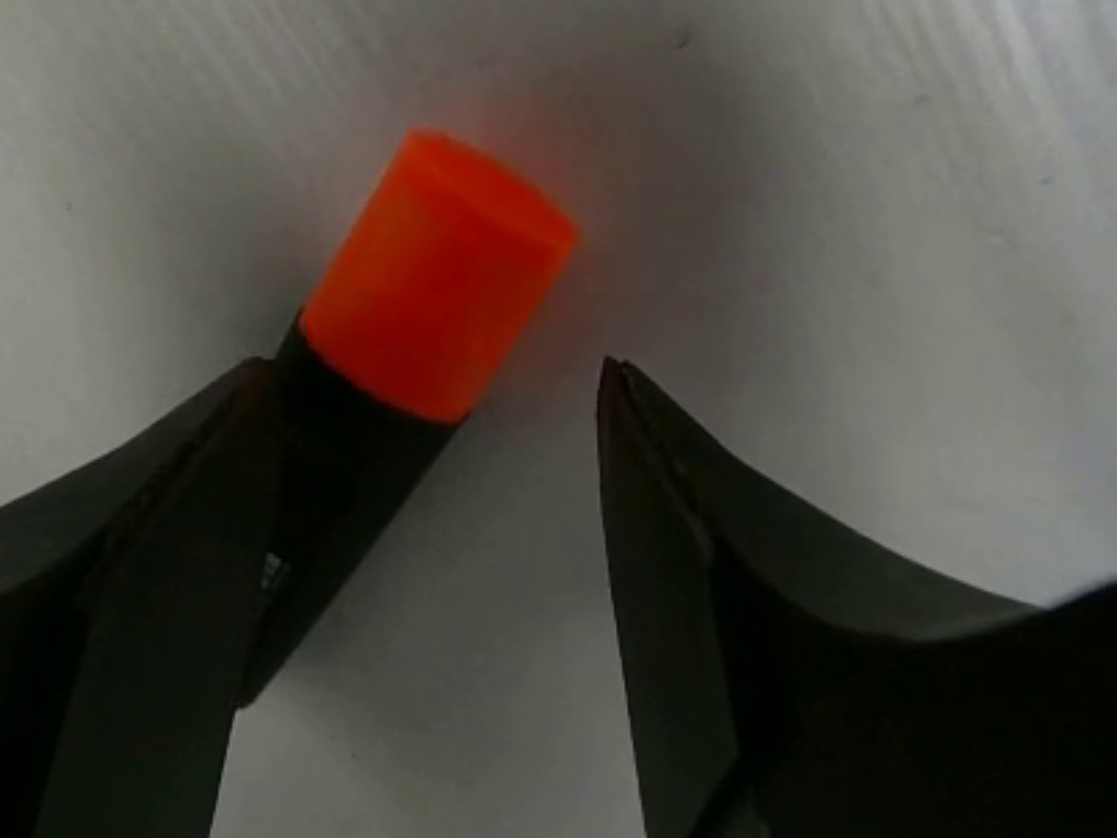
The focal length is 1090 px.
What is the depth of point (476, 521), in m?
0.170
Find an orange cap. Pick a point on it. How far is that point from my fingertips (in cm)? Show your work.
Where the fingertips would meet: at (438, 386), depth ~ 14.9 cm
Orange cap: at (457, 250), depth ~ 13.9 cm
Ahead = object depth - fingertip depth = 13.9 - 14.9 = -1.0 cm
Right of the fingertips ~ 0.3 cm
Down from the fingertips ~ -1.8 cm
Total distance = sqrt(ahead**2 + right**2 + down**2) = sqrt((-1.0)**2 + 0.3**2 + (-1.8)**2) = 2.1 cm
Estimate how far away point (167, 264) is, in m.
0.166
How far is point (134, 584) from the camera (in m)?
0.086
